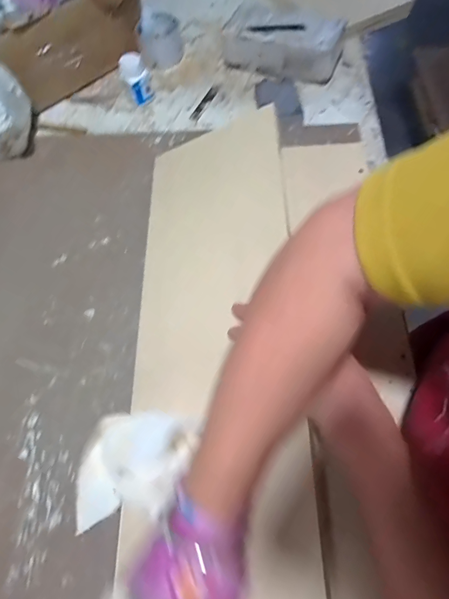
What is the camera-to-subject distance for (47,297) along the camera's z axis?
46.7cm

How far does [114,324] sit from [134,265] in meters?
0.09

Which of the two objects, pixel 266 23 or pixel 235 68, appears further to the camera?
pixel 235 68

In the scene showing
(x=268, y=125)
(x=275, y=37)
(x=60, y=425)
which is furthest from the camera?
(x=275, y=37)

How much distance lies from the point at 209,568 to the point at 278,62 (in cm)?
74.8

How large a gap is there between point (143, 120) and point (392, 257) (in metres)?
0.58

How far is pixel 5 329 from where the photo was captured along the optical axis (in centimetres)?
44.9

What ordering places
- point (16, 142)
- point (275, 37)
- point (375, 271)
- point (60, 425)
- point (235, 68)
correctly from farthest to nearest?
point (235, 68), point (275, 37), point (16, 142), point (60, 425), point (375, 271)

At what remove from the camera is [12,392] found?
416 millimetres

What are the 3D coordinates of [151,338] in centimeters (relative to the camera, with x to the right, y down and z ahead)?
(-8.6, 4.6, 40.9)

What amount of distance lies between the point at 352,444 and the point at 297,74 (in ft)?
2.13

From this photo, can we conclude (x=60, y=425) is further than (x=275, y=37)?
No

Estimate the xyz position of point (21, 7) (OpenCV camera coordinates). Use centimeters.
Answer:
(-38.8, -55.9, 66.7)

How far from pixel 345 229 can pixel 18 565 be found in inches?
16.76

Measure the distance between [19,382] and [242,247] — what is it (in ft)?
1.03

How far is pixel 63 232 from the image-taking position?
0.51 meters

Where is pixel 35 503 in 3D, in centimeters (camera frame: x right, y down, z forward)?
(-19.7, 21.3, 36.3)

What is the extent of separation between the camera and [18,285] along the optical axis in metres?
0.47

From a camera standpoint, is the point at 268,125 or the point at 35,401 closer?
the point at 35,401

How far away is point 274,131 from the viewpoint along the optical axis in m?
0.45

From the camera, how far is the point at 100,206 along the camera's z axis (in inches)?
20.58

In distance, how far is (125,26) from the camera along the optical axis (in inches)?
26.45

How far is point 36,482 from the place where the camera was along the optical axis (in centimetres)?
37.1
